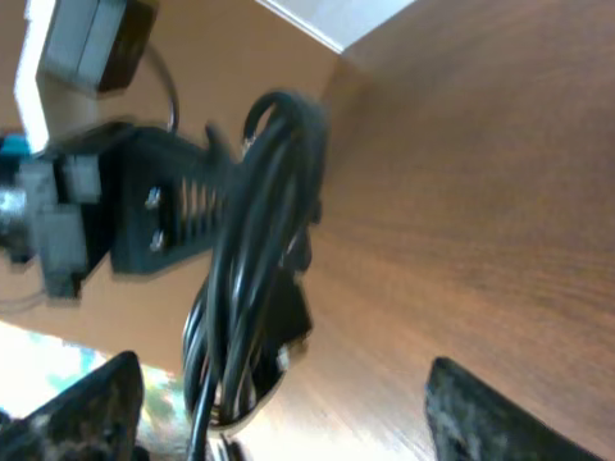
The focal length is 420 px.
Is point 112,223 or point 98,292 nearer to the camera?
point 112,223

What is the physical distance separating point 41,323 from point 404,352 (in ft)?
2.419

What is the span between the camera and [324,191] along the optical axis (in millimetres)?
670

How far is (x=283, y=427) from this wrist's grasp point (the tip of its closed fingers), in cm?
43.2

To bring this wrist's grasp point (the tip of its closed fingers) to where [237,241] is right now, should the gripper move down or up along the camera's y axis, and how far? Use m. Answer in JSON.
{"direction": "up", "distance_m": 0.031}

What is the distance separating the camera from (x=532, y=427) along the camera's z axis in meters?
0.065

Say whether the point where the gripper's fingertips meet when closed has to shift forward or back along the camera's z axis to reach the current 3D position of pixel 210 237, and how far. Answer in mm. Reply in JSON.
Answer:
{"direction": "forward", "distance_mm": 104}

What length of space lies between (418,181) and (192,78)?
55.9 centimetres

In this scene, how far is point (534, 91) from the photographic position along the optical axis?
358 millimetres

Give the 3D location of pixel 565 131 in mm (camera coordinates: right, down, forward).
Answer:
(190, -73, 313)

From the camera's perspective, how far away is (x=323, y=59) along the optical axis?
912mm

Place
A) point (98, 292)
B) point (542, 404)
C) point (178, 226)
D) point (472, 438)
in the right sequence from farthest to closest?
point (98, 292) → point (542, 404) → point (178, 226) → point (472, 438)

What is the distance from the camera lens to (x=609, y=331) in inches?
9.16

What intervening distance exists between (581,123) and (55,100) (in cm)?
33.1

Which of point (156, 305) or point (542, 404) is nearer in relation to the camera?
point (542, 404)

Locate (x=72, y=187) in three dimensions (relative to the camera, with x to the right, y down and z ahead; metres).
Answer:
(-0.092, -0.017, 0.157)

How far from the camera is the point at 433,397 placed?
0.093m

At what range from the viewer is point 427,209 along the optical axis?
417mm

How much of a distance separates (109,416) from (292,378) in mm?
456

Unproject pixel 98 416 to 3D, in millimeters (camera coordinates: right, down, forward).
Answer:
(-38, 33, 72)

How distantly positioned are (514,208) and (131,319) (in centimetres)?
76.4

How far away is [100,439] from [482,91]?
1.443ft

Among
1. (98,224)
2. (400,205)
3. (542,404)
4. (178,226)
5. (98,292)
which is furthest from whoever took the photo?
(98,292)

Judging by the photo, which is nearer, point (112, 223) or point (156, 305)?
point (112, 223)

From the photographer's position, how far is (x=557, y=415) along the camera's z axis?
0.777 feet

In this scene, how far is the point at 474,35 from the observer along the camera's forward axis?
0.475 metres

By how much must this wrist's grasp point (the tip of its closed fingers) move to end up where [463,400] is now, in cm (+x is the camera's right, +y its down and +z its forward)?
(3.3, -0.3, -1.7)
